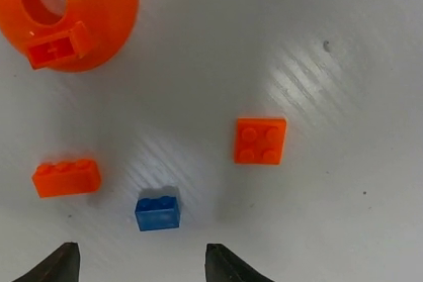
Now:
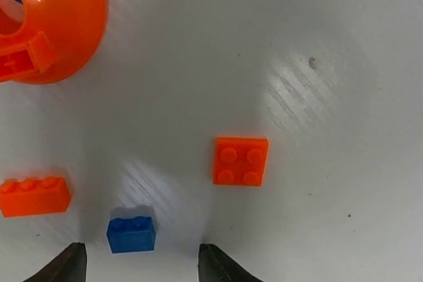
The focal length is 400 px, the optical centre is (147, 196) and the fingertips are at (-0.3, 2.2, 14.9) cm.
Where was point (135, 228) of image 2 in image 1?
[161, 207]
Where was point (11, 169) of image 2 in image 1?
[47, 152]
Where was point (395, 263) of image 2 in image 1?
[409, 241]
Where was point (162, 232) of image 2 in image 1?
[186, 211]
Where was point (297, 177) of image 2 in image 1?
[313, 156]
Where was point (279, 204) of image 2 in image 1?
[297, 182]
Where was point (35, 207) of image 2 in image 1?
[69, 188]
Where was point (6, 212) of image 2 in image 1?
[42, 193]
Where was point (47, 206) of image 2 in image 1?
[79, 187]
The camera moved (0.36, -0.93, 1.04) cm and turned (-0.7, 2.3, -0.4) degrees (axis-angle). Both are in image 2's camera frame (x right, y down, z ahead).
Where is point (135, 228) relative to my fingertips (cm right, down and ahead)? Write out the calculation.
Match in image 1: (161, 207)
Lens distortion: small
Corrected for the turn = (161, 207) rotated by (0.7, -2.3, 0.4) degrees = (145, 202)
Shift in y = 202 - 228 = -26 px
Pixels from centre = 202 - 196 = 6 px
Depth = (focal length * move down - pixels from centre * move ahead) / shift = (400 * (-0.93) - 6 * 1.04) / (-26) = (-372 - 6.24) / (-26) = -378.24 / (-26) = 14.5 cm
Right of the camera = (x - centre x) * depth / focal length = (135 - 147) * 14.5 / 400 = -0.4 cm
Down from the camera = (y - centre y) * depth / focal length = (228 - 196) * 14.5 / 400 = 1.2 cm
From the fingertips = (right, down, depth) - fingertips = (-0.4, 1.2, 14.5) - (-0.3, 2.2, 14.9) = (-0.1, -1.0, -0.4) cm
Between the fingers? yes
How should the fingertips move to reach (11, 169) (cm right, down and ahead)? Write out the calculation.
Match in image 1: (47, 152)
Lens distortion: small
Corrected for the turn = (47, 152) rotated by (0.7, -2.3, 0.4) degrees = (30, 146)
Shift in y = 146 - 169 = -23 px
Pixels from centre = 146 - 196 = -50 px
Depth = (focal length * move down - pixels from centre * move ahead) / shift = (400 * (-0.93) - (-50) * 1.04) / (-23) = (-372 - (-52)) / (-23) = -320 / (-23) = 13.9 cm
Right of the camera = (x - centre x) * depth / focal length = (11 - 147) * 13.9 / 400 = -4.7 cm
Down from the camera = (y - centre y) * depth / focal length = (169 - 196) * 13.9 / 400 = -0.9 cm
From the fingertips = (right, down, depth) - fingertips = (-4.7, -0.9, 13.9) - (-0.3, 2.2, 14.9) = (-4.4, -3.1, -1.0) cm
Between the fingers? no
